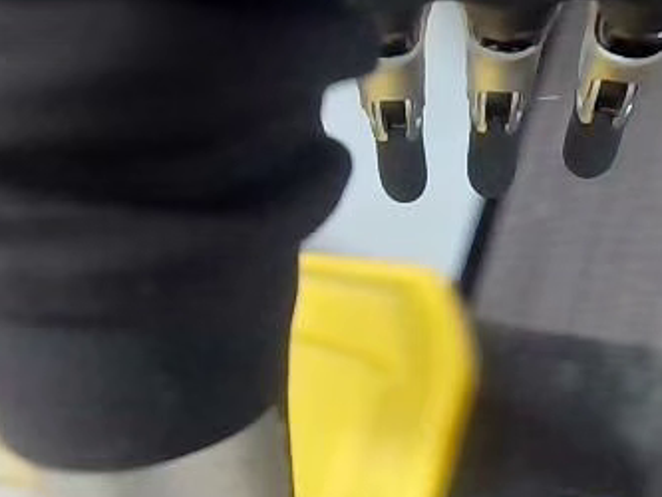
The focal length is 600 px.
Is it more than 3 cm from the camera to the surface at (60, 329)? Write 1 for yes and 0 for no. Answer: 1
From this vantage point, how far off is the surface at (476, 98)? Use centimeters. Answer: 15.2 cm
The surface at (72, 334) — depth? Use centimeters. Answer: 5.3 cm
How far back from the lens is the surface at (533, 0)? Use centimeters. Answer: 7.4 cm
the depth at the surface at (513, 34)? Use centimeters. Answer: 12.1 cm
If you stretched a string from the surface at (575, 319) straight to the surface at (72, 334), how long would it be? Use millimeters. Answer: 782 mm
